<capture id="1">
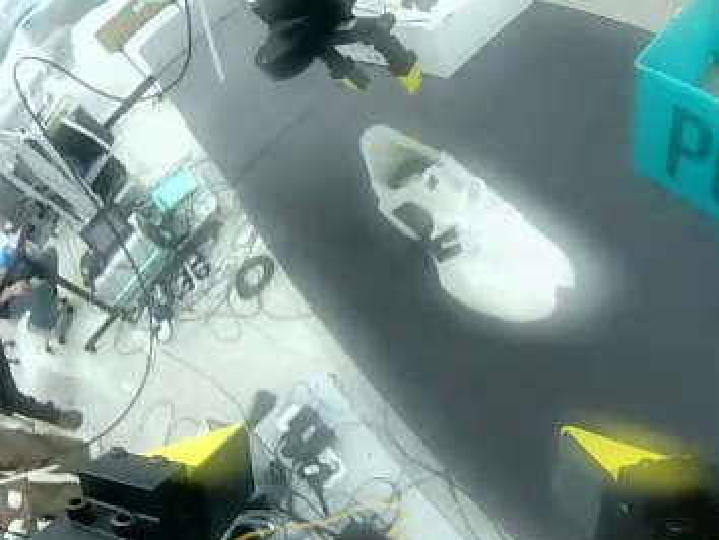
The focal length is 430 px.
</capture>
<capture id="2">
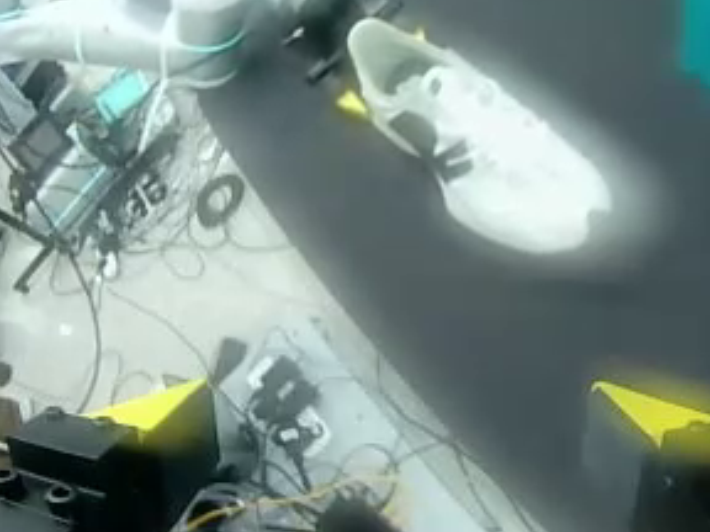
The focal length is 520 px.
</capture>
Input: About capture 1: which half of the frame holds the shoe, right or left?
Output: right
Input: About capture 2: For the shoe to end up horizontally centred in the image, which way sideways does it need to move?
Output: left
